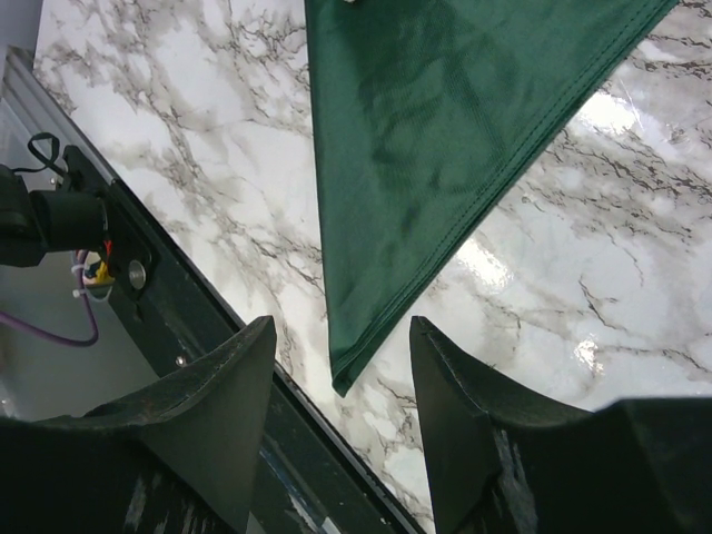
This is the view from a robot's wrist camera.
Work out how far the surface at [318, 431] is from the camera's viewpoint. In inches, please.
13.5 inches
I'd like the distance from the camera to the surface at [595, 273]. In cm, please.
21.9 centimeters
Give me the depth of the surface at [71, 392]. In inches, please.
22.9 inches
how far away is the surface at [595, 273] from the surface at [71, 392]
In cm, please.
64.3 centimeters
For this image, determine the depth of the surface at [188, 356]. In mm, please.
419 millimeters
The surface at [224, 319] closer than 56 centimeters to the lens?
yep
